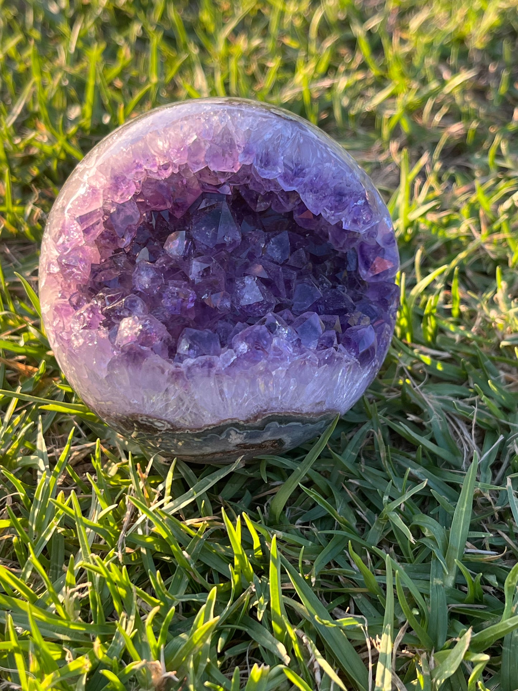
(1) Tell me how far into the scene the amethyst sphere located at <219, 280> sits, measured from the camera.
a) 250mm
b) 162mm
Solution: a
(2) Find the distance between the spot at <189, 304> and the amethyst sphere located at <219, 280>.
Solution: 10mm
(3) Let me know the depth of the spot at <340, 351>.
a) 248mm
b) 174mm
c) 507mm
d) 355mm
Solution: a
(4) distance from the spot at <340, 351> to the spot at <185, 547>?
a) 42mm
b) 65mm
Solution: b
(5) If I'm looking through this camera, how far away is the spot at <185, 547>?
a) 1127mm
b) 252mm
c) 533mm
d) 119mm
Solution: b
